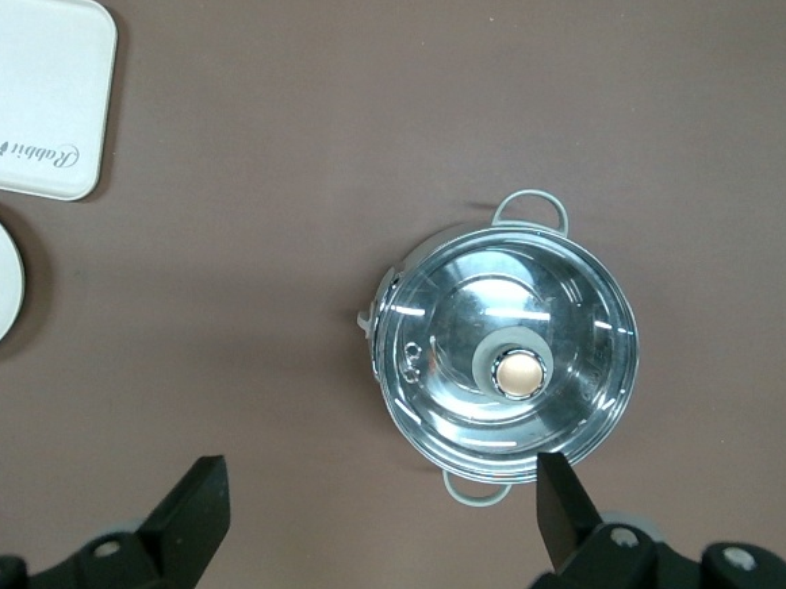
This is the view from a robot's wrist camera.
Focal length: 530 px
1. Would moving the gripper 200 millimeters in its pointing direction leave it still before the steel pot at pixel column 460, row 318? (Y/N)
Y
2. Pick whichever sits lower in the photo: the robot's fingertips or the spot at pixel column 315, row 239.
the robot's fingertips
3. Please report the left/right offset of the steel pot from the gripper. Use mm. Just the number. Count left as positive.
-61
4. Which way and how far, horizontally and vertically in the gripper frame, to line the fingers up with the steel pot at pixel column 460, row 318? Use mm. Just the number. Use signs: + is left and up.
(-61, -35)
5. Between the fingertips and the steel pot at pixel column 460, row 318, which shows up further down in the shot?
the fingertips
